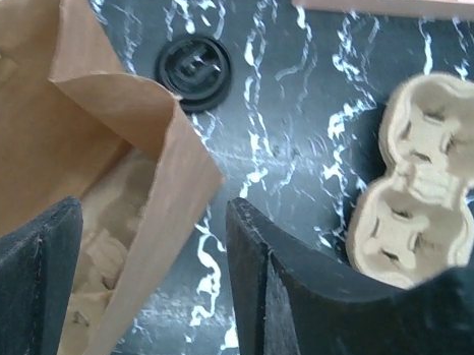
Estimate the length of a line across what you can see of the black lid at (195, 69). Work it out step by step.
Real size ≈ 8.5 cm
Endpoints: (171, 42), (222, 100)
Size in the image = sqrt((222 - 171)^2 + (100 - 42)^2) = 77 px
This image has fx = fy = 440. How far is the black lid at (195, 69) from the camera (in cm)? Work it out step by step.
Distance from the camera = focal length * real size / size in the image = 440 * 8.5 / 77 = 48.6 cm
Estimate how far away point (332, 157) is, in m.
0.485
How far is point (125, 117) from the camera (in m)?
0.239
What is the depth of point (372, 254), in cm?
43.1
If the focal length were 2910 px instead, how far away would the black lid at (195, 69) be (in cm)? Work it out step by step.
Distance from the camera = focal length * real size / size in the image = 2910 * 8.5 / 77 = 321.2 cm
